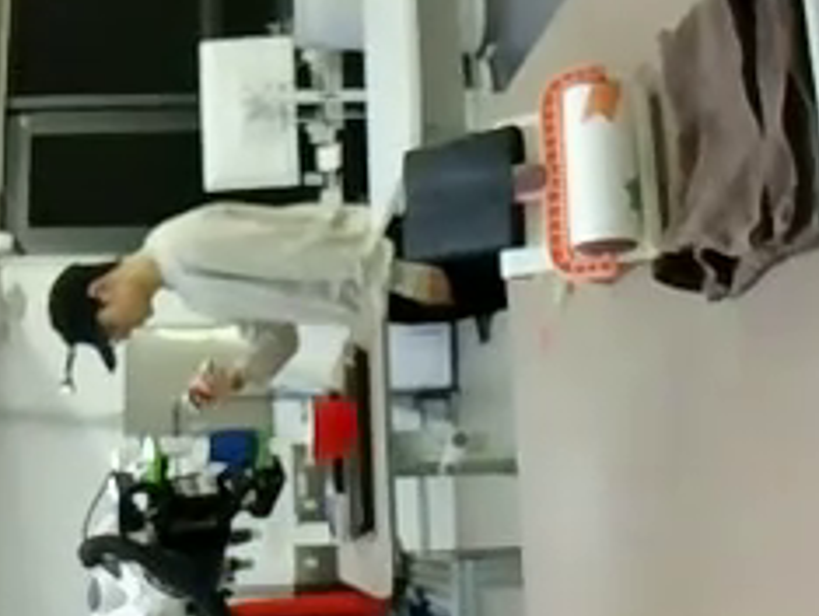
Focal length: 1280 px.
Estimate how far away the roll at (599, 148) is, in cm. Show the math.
Physical size: about 10.6 cm
Endpoints: (596, 81), (604, 253)
Size in pixels = sqrt((604 - 596)^2 + (253 - 81)^2) = 172 px
Depth = focal length * physical size / size in pixels = 1280 * 10.6 / 172 = 78.9 cm
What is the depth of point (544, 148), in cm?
81.2
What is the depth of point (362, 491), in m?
2.539
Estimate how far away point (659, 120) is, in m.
0.764
